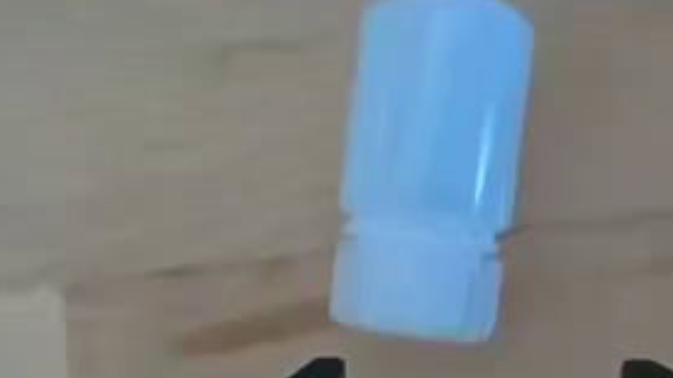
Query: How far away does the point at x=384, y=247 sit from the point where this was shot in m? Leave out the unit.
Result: 0.144
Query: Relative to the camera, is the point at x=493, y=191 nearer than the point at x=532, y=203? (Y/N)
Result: Y.
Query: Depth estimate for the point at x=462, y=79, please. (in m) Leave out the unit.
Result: 0.147
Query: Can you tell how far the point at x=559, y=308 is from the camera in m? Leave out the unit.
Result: 0.167
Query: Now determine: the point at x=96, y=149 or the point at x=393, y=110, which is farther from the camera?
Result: point at x=96, y=149
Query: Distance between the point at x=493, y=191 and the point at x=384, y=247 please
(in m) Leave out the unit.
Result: 0.023
